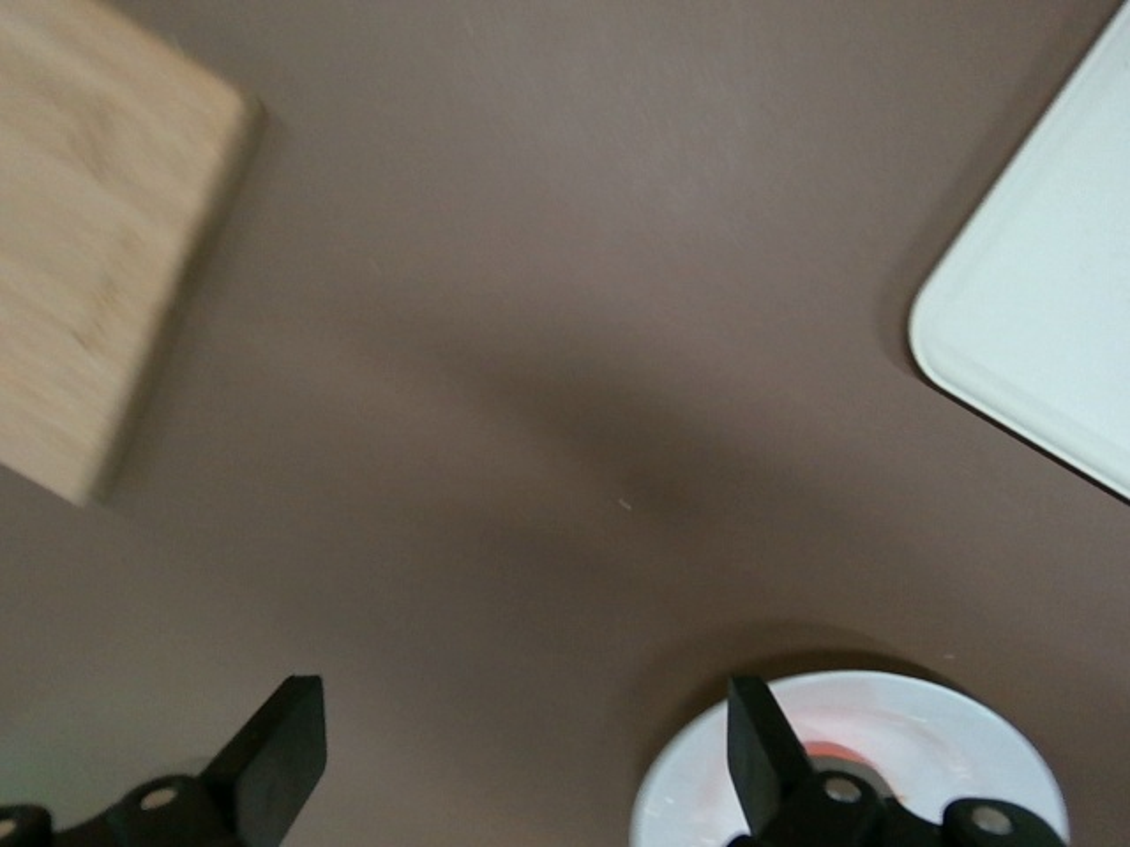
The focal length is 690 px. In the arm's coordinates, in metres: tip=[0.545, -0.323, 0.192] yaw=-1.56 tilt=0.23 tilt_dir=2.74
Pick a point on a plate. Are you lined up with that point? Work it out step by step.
Plate: at (917, 742)
Spot straight below the gripper: (586, 435)
Offset right in the image ≈ 0.180 m
Offset up in the image ≈ -0.167 m
Image right, in the arm's axes = (cos(yaw), sin(yaw)) = (cos(-1.56), sin(-1.56)) = (0.011, -1.000)
Image up, in the arm's axes = (-sin(yaw), cos(yaw)) = (1.000, 0.011)
Move = offset right · image right + offset up · image up = 0.180 · (0.011, -1.000) + (-0.167) · (1.000, 0.011) = (-0.165, -0.182) m
Goal = tip + move = (0.545, -0.323) + (-0.165, -0.182) = (0.380, -0.505) m
Length of the move = √((-0.165)² + (-0.182)²) = 0.246 m
Lined up (within 0.02 m)? 0.246 ≥ 0.02, so no
